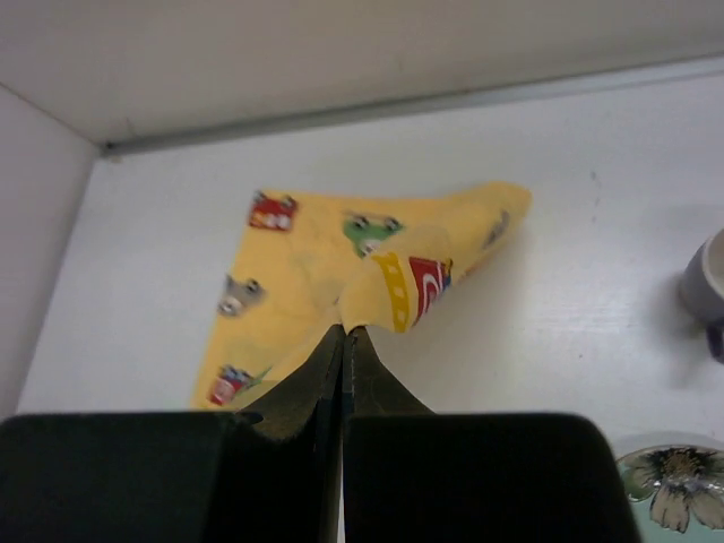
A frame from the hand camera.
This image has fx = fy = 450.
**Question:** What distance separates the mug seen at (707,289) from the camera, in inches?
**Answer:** around 13.8 in

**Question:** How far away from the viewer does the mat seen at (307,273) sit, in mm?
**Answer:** around 594 mm

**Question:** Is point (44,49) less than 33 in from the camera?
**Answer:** yes

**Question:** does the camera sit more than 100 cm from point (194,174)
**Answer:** no

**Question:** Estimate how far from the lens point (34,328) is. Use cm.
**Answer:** around 75.2 cm

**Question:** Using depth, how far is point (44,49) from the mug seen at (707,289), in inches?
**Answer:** around 32.2 in

